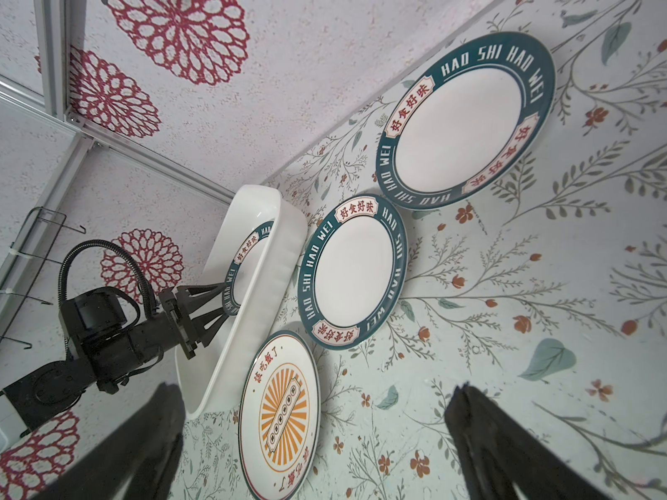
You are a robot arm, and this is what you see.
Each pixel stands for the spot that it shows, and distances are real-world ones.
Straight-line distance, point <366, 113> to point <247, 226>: 31.5 centimeters.
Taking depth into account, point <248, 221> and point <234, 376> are 28.8 centimeters apart.
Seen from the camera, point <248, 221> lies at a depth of 58.1 centimeters.
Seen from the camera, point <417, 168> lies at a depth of 31.7 centimeters.
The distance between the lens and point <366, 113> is 44.0 centimeters.
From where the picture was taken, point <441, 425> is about 22.5 centimeters away.
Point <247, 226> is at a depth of 58.4 centimeters.
